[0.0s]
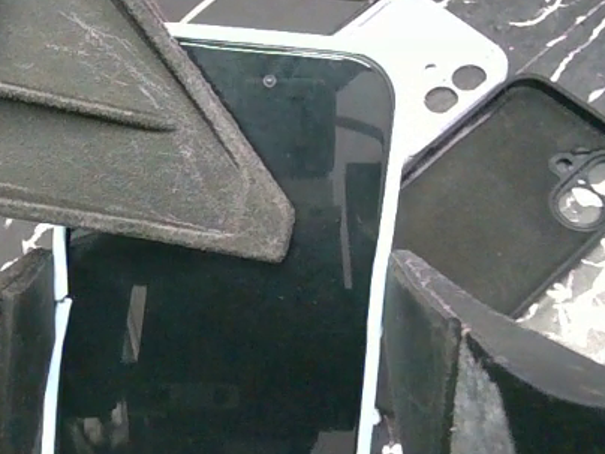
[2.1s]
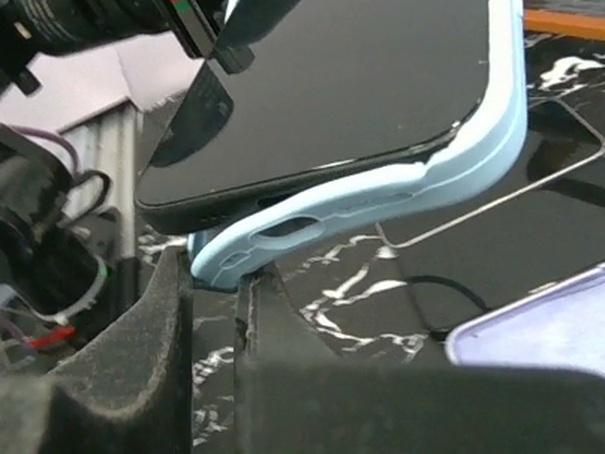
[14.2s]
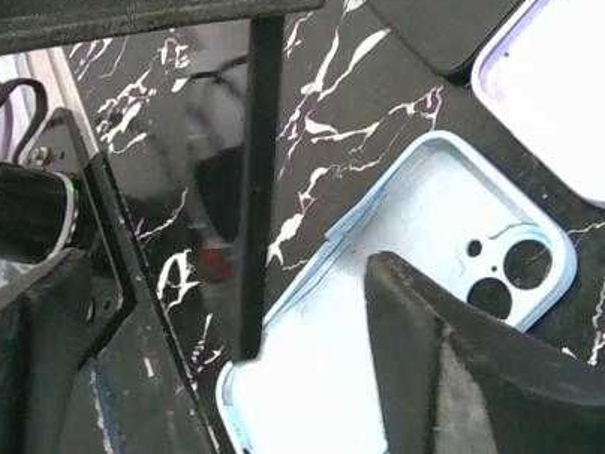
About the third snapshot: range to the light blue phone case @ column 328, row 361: 25.7 centimetres
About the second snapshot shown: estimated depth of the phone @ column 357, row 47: 12.1 centimetres
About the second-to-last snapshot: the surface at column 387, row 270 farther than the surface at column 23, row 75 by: 10.8 centimetres
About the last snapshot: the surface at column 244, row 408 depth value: 28.1 centimetres
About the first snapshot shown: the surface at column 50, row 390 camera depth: 14.4 centimetres
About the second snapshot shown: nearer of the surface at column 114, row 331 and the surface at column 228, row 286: the surface at column 114, row 331
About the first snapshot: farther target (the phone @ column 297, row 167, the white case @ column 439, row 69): the white case
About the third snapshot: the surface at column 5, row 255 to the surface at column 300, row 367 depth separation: 12.9 centimetres
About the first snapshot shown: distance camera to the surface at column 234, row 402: 14.8 centimetres
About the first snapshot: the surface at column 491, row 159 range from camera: 28.6 centimetres
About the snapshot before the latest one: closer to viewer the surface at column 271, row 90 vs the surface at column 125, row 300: the surface at column 271, row 90
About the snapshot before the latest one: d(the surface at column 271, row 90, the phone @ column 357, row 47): 1.8 centimetres
